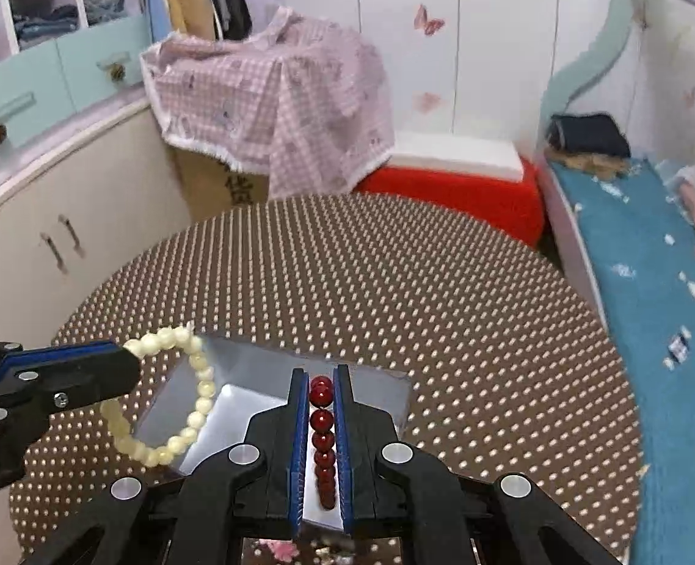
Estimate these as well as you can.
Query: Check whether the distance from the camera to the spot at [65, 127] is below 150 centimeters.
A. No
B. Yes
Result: B.
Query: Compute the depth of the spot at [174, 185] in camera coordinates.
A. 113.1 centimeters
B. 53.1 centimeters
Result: A.
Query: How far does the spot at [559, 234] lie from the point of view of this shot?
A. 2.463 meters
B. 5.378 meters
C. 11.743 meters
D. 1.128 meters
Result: D.
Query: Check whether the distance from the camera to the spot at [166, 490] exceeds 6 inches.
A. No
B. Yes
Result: A.
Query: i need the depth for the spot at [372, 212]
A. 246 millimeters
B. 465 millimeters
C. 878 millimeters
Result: B.
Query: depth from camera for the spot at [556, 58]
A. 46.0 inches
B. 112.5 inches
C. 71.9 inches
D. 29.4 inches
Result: A.
